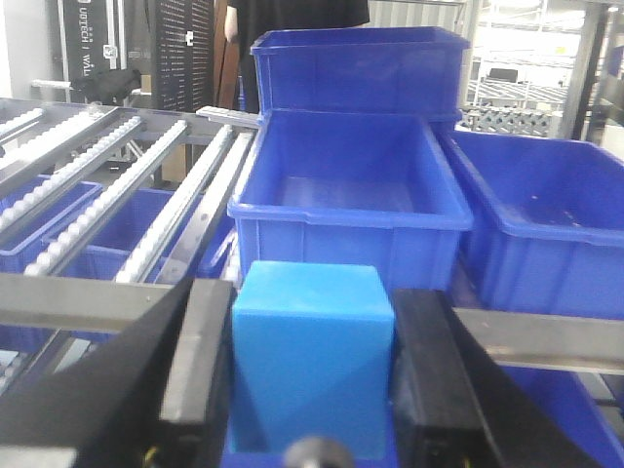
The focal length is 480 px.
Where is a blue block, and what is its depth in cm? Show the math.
Pixel: (312, 376)
Edges: (309, 263), (309, 435)
Size in pixels = 435 - 263 = 172 px
Physical size ≈ 3.9 cm
Distance from the camera = focal length · physical size / size in pixels = 480 · 3.9 / 172 = 10.9 cm
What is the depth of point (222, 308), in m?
0.102
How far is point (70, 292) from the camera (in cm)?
68.5
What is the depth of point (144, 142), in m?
1.623
